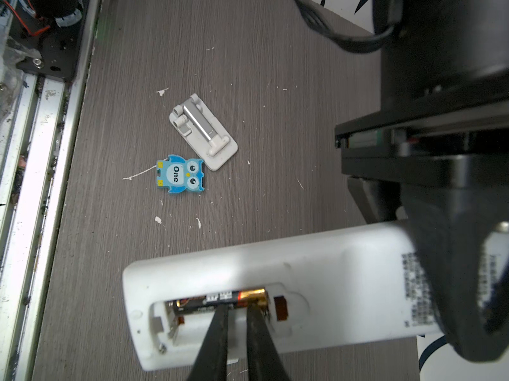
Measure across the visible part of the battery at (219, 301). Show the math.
True size ≈ 4.6 cm
Opposite edges: (167, 304), (266, 299)
Size in the image = sqrt((266 - 167)^2 + (304 - 299)^2) = 99 px
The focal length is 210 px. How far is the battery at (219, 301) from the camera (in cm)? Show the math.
Depth = focal length * true size / size in the image = 210 * 4.6 / 99 = 9.8 cm
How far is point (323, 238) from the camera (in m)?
0.10
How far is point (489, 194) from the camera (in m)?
0.06
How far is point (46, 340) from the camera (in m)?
0.25
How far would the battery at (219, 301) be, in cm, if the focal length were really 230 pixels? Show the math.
Depth = focal length * true size / size in the image = 230 * 4.6 / 99 = 10.7 cm
